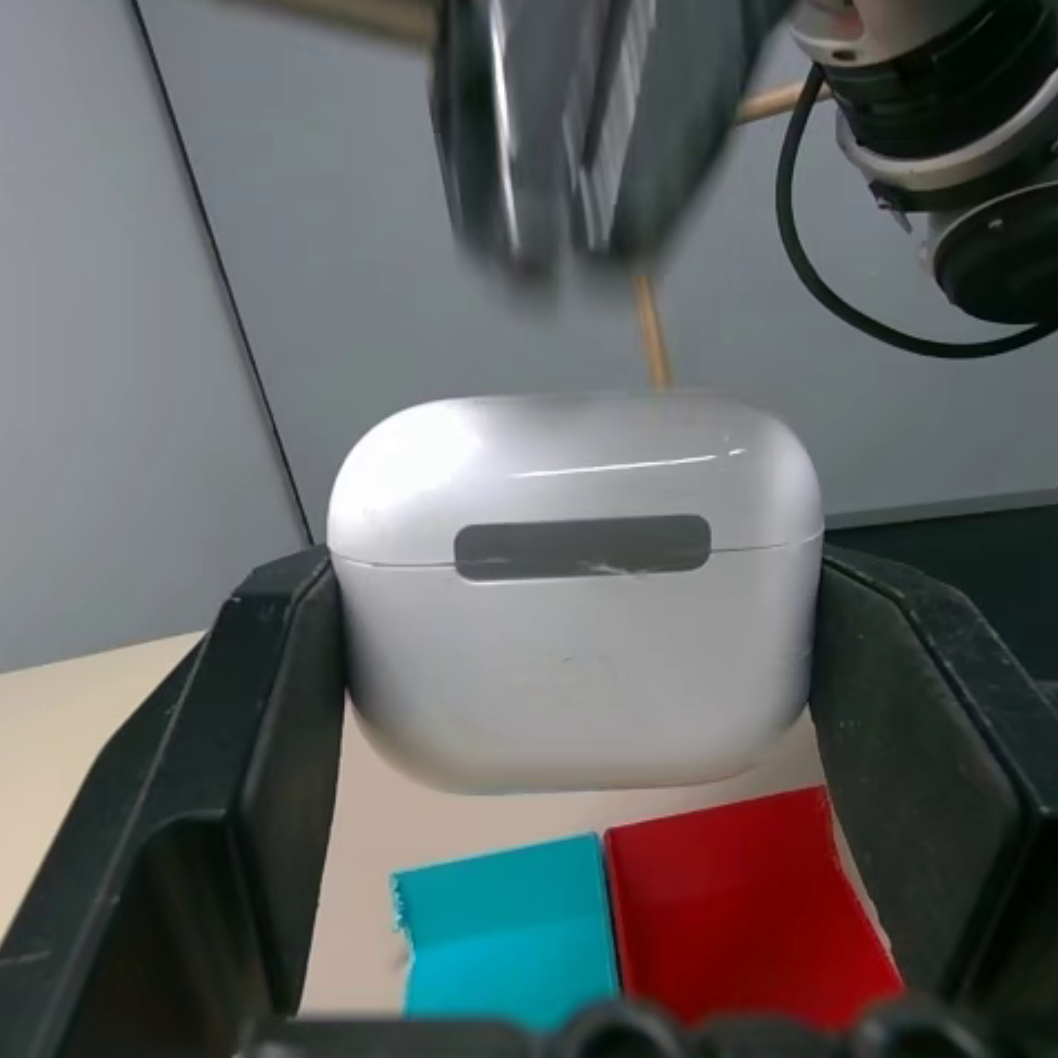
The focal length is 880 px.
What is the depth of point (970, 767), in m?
0.06
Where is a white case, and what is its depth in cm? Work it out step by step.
Location: (579, 574)
Opposite edges: (342, 599), (816, 584)
Size in the image = sqrt((816 - 342)**2 + (599 - 584)**2) = 474 px
Actual size ~ 4.7 cm
Depth = focal length * actual size / size in the image = 880 * 4.7 / 474 = 8.7 cm
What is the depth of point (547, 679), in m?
0.09
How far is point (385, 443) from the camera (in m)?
0.09
